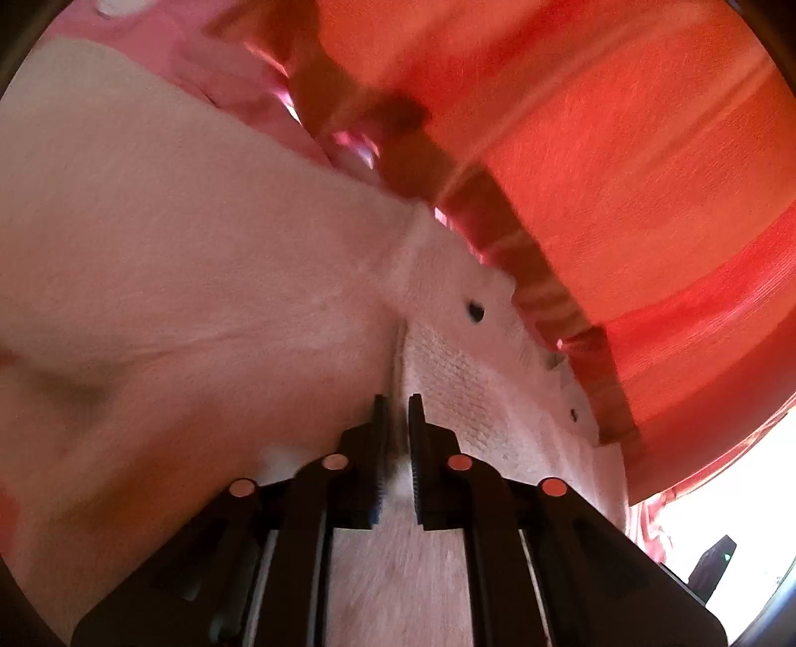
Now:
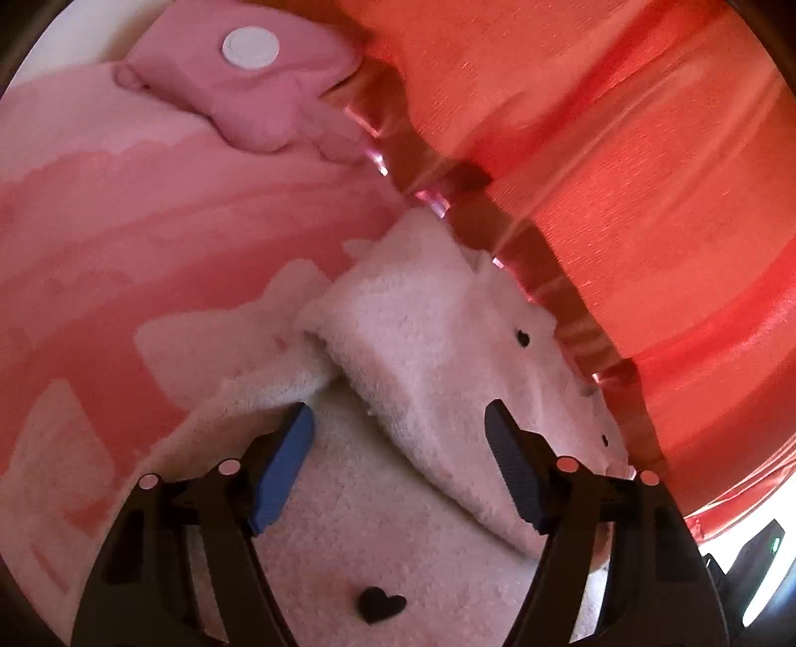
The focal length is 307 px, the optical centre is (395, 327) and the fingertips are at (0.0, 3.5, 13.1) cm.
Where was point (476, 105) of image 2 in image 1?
[408, 17]
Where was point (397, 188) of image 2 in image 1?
[310, 131]
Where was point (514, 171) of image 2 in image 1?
[460, 103]
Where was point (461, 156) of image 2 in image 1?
[389, 84]
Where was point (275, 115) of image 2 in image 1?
[148, 62]
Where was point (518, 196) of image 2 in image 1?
[464, 133]
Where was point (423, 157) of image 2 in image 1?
[339, 87]
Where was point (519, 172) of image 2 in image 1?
[467, 104]
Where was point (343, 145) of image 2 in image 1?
[239, 85]
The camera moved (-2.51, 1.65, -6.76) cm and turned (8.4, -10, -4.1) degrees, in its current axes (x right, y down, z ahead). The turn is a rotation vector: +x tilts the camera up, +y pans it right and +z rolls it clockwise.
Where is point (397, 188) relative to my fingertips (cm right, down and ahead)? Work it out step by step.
In image 1: (310, 131)
Lens distortion: too large to triangulate
Estimated depth ≈ 30.8 cm
Right of the camera ≈ 0.3 cm
Down from the camera ≈ -14.9 cm
Offset = (right, down, depth) − fingertips = (0.3, -14.9, 30.8) − (0.0, 3.5, 13.1) = (0.3, -18.4, 17.7) cm
Would the fingertips close on that exact spot? no
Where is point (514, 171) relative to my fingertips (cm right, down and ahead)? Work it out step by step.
In image 1: (460, 103)
Lens distortion: too large to triangulate
Estimated depth ≈ 26.8 cm
Right of the camera ≈ 12.3 cm
Down from the camera ≈ -15.9 cm
Offset = (right, down, depth) − fingertips = (12.3, -15.9, 26.8) − (0.0, 3.5, 13.1) = (12.3, -19.4, 13.7) cm
Would the fingertips close on that exact spot? no
